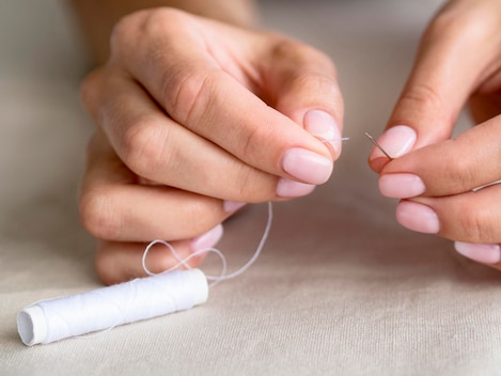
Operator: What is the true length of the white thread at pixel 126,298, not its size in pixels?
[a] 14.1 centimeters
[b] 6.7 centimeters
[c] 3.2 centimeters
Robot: b
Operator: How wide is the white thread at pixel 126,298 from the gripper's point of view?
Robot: 1.0 centimeters
